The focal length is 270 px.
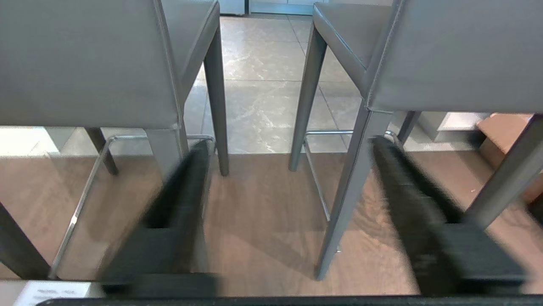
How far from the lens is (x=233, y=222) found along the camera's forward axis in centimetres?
87.4

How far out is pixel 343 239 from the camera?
0.86 m

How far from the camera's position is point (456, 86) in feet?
1.27

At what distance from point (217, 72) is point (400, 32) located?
473 millimetres

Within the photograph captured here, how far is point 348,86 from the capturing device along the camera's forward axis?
157.8 cm

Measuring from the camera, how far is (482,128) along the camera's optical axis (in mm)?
1097

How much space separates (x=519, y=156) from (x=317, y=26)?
1.661ft

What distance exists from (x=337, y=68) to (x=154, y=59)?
5.335 ft

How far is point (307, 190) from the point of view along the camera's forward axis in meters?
0.99

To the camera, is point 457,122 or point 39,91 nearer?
point 39,91

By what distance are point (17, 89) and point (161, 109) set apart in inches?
5.64

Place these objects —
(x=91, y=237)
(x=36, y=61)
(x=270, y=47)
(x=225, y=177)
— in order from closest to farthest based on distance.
(x=36, y=61) → (x=91, y=237) → (x=225, y=177) → (x=270, y=47)

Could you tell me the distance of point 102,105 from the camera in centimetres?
29.9

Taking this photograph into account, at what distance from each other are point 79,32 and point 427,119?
131.1 cm

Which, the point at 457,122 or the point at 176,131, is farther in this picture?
the point at 457,122

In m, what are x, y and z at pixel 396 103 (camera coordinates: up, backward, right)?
(0.072, -0.400, 0.179)

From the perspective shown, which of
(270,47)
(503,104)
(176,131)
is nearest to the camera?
(176,131)

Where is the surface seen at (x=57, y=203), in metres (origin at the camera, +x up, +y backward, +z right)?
(-0.166, -0.874, -0.707)

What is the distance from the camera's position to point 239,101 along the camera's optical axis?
4.570ft

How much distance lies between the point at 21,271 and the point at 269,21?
2284 millimetres

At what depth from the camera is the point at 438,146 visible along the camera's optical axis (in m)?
1.23

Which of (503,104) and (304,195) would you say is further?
(304,195)

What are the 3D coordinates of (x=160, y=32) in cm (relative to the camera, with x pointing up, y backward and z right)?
(11.6, -25.9, -11.0)
